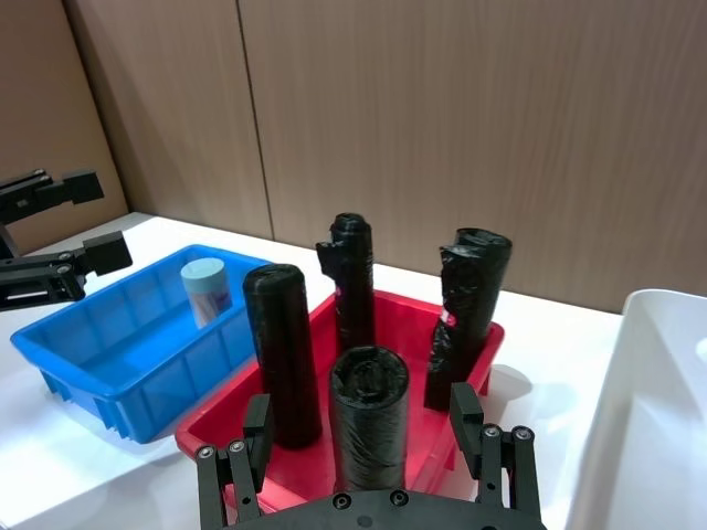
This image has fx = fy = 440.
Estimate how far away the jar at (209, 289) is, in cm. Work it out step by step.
Physical span: about 4.7 cm
Edge pixels: (188, 297), (228, 283)
Span in pixels = sqrt((228 - 188)^2 + (297 - 283)^2) = 42 px
Distance from the camera = focal length * physical span / span in pixels = 440 * 4.7 / 42 = 49.2 cm
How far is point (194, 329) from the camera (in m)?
0.537
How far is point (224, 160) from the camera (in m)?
0.741
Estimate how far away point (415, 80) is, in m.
0.523
